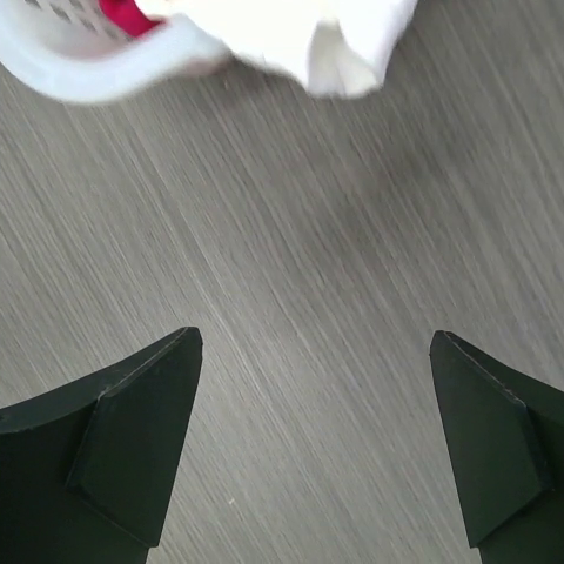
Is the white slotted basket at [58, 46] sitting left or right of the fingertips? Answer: Pretty sure it's left.
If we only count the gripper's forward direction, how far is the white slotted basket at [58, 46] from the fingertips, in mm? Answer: Approx. 83mm.
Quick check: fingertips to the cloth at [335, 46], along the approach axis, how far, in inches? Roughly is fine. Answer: It's 2in.
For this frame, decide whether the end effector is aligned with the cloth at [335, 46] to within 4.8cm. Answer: No.
